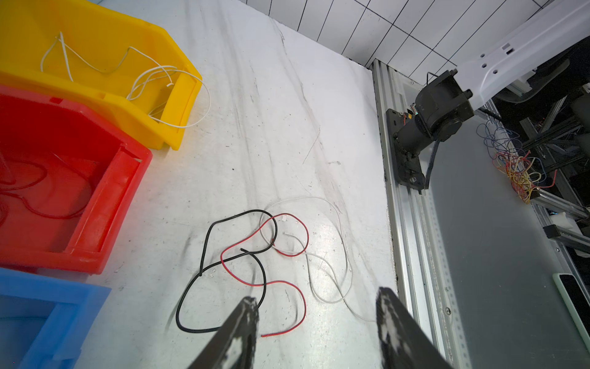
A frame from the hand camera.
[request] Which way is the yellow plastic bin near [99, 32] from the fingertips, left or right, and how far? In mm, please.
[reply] Should be 227 mm to the left.
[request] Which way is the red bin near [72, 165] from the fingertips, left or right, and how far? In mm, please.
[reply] Should be 238 mm to the left.
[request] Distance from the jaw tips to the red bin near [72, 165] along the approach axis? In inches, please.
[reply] Approx. 5.3 in.
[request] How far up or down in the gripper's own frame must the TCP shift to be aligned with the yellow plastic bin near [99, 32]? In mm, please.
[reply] It's 125 mm up.
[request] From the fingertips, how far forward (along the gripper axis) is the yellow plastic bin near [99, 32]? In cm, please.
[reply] 21.3 cm in the pointing direction.
